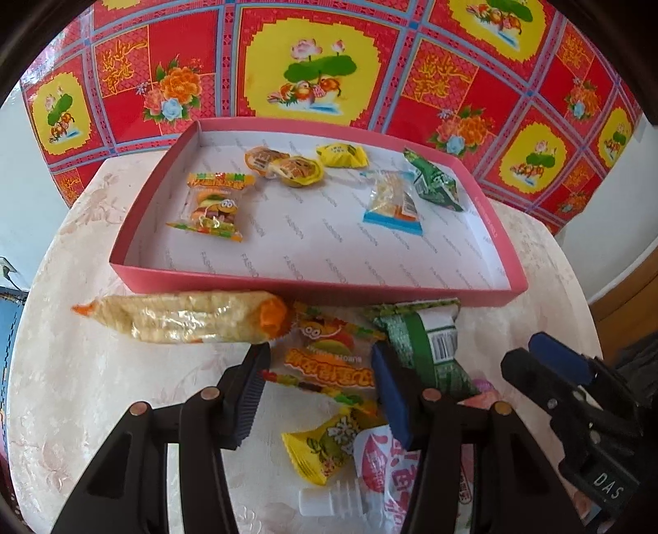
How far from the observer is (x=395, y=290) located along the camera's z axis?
0.407ft

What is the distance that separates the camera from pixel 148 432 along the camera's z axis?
53 millimetres

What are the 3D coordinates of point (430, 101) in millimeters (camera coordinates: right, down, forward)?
(107, -171, 178)

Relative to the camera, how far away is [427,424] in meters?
0.06

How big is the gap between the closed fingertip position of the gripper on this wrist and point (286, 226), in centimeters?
8.4

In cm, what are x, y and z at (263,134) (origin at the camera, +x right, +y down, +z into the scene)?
(-5.3, -14.0, 20.8)

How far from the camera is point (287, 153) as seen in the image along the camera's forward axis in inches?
8.53

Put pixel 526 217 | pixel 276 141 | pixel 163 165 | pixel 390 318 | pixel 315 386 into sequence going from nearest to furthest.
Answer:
pixel 315 386 < pixel 390 318 < pixel 163 165 < pixel 276 141 < pixel 526 217

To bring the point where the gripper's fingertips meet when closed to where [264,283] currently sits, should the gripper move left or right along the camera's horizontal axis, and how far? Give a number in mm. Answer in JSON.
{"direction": "left", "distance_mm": 24}

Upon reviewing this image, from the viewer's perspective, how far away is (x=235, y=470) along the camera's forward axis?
0.298 ft

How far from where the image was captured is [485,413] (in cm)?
6.3

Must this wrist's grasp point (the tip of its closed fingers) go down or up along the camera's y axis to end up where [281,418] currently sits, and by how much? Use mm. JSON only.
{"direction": "down", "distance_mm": 33}

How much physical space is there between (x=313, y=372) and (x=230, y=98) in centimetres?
23.0

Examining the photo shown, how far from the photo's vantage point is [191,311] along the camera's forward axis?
9.3 centimetres

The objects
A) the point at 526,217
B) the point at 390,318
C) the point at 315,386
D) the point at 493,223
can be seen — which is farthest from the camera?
the point at 526,217

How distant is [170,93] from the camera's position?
0.503 feet

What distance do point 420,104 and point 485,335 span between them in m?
0.21

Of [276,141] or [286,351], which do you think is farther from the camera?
[276,141]

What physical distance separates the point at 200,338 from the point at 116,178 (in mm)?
206

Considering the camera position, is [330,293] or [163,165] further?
[163,165]

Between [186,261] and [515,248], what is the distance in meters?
0.32

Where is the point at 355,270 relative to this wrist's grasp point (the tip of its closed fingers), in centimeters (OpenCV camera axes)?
(2.4, -4.1, 3.1)

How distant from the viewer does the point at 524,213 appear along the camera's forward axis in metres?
0.28

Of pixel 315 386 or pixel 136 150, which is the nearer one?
pixel 315 386

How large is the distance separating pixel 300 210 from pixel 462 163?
0.690 feet

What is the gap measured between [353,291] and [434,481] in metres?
0.09

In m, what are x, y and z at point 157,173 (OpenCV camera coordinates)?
(-0.116, -0.077, 0.143)
